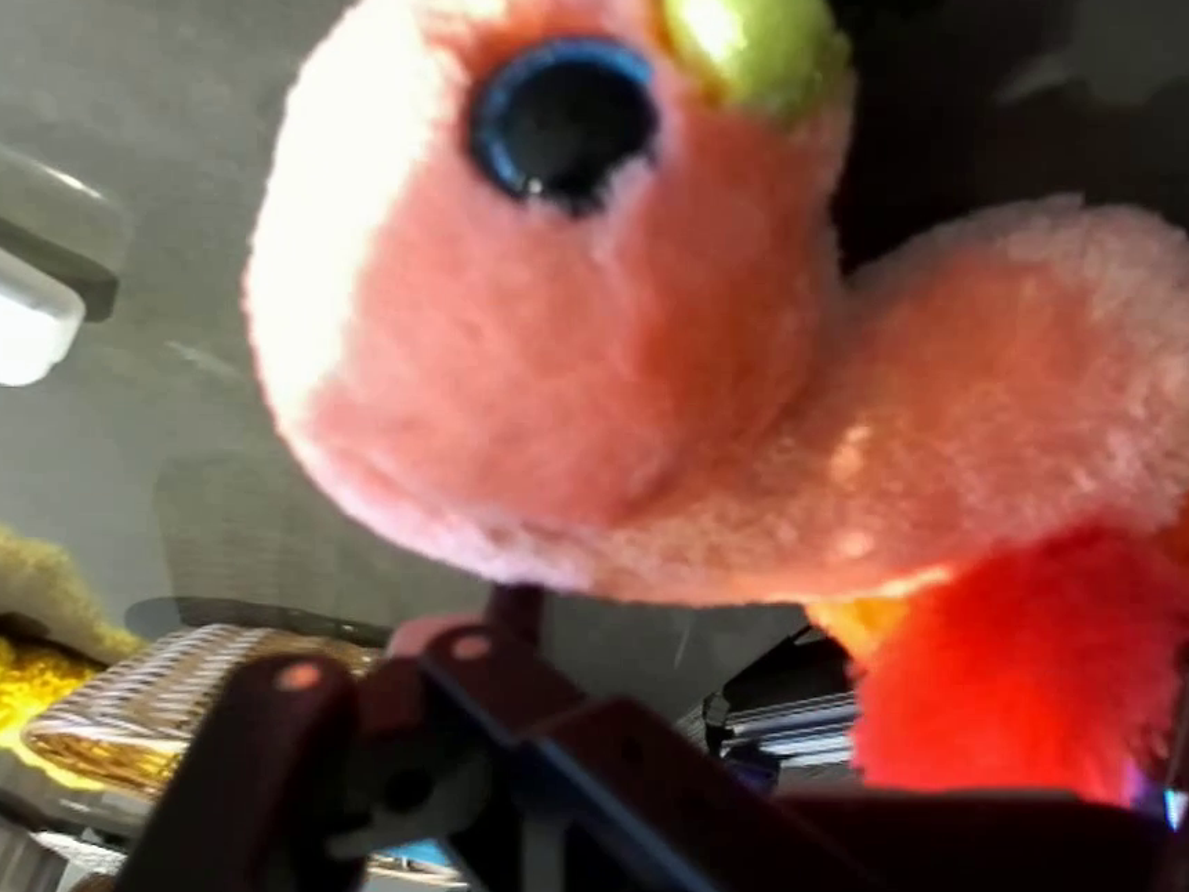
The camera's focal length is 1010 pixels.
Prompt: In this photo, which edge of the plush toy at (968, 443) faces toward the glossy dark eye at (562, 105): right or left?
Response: left

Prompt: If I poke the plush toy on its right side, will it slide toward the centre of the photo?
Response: yes

